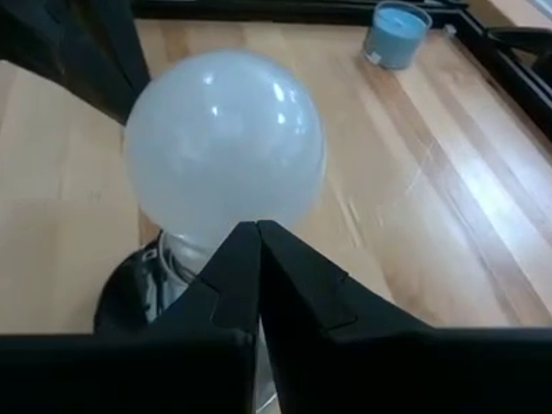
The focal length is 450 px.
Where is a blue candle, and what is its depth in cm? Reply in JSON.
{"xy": [401, 21], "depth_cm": 40.1}
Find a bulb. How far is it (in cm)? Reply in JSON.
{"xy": [223, 132], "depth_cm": 12.3}
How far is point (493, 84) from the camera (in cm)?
41.3
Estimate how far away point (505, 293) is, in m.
0.259
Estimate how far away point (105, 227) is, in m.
0.259
